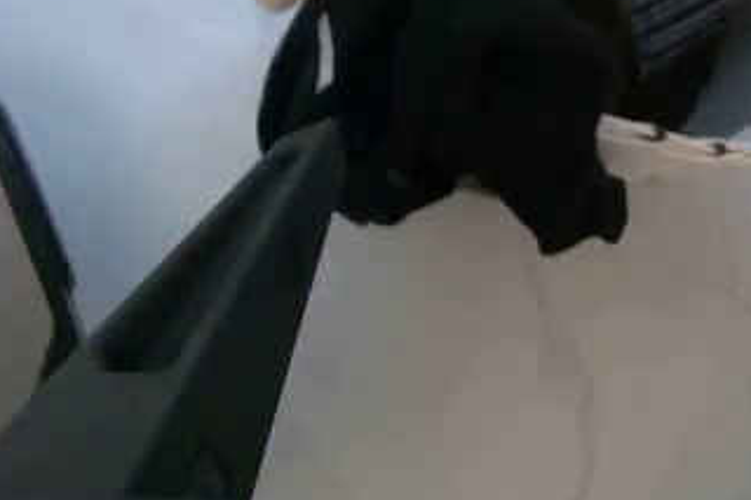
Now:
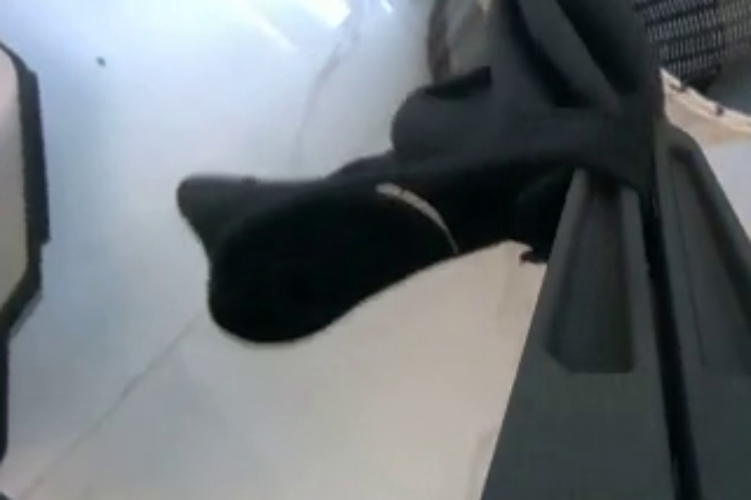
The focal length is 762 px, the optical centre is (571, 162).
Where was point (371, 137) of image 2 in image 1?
hidden
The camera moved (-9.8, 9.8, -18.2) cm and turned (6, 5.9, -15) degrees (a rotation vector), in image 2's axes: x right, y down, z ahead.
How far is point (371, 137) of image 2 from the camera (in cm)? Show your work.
In image 1: hidden, so can't triangulate
Depth: about 91.1 cm
